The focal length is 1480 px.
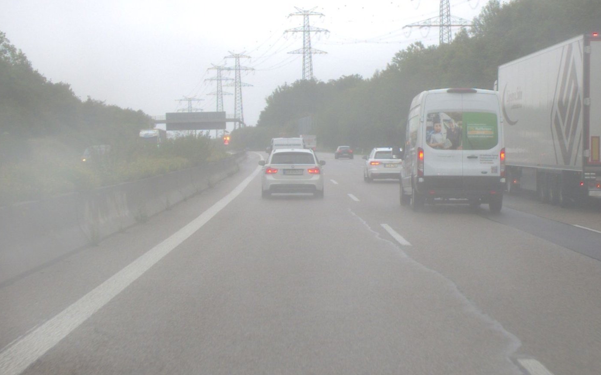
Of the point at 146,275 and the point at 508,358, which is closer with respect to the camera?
the point at 508,358

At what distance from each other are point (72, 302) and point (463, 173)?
1779 centimetres

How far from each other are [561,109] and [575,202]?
79.8 inches

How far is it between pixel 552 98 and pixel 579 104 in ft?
10.9

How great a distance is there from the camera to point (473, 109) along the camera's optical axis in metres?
31.3

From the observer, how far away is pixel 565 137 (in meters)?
32.0

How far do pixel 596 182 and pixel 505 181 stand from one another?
2.06 m

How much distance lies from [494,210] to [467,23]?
13.4ft

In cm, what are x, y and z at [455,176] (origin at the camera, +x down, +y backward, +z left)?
(-24, -3129, -329)

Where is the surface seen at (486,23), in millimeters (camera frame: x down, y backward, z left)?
(-3519, -31842, -4028)

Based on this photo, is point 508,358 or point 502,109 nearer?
point 508,358

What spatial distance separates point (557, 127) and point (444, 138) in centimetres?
266

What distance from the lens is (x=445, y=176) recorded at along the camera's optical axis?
31332 mm

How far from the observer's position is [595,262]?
1258 inches

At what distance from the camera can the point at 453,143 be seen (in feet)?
103

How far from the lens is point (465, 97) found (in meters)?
31.3

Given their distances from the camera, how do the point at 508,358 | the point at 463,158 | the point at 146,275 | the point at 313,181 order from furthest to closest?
the point at 313,181 → the point at 463,158 → the point at 146,275 → the point at 508,358

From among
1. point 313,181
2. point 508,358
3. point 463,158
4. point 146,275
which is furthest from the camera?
point 313,181

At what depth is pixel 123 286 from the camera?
15992 mm

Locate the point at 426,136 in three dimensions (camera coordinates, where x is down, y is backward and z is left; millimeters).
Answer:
(-1088, -31776, -2713)

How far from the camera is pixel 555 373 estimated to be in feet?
32.8

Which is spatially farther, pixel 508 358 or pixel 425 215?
pixel 425 215

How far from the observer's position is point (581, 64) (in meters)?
31.8
